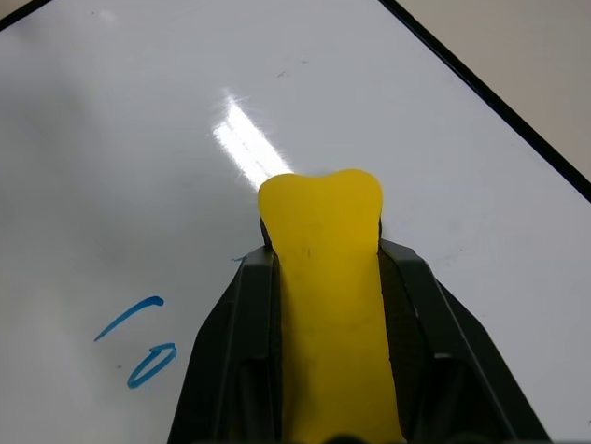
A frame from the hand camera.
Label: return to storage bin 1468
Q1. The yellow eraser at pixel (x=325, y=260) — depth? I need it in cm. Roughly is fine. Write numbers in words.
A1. nine centimetres

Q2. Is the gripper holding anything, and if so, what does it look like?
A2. Yes, it has a long yellow object with a wavy top edge between its black jaws.

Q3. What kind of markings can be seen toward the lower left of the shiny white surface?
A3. There are a couple of blue hand-drawn marks, one a curved stroke and the other a narrow loop.

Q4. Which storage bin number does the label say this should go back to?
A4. The label says it should go back to storage bin 1468.

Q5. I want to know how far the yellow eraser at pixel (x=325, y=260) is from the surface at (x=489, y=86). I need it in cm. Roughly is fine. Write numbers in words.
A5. ten centimetres

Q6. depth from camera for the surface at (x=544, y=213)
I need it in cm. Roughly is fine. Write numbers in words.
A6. twelve centimetres

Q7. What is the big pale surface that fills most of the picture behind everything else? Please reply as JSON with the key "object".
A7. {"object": "whiteboard"}

